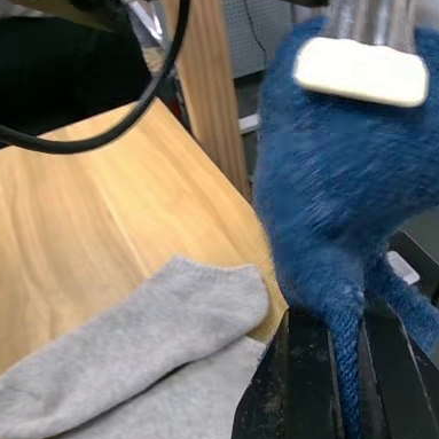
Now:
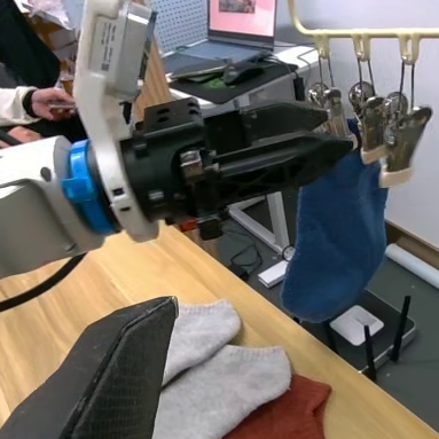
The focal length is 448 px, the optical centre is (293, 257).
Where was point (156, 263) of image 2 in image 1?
[167, 190]
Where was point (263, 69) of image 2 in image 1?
out of view
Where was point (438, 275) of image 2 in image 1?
out of view
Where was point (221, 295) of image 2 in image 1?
[247, 253]
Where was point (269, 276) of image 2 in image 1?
hidden
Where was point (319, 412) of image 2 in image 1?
out of view
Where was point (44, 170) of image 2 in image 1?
out of view
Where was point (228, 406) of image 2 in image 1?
hidden
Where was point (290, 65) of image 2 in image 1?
out of view
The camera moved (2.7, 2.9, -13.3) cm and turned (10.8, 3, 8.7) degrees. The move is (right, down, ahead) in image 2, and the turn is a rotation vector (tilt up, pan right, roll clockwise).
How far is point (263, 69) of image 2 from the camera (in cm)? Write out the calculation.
Same point in image 1: out of view, so can't triangulate
Depth ≈ 117.7 cm
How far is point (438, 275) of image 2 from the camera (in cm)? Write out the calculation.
Same point in image 1: out of view, so can't triangulate
Depth ≈ 135.3 cm
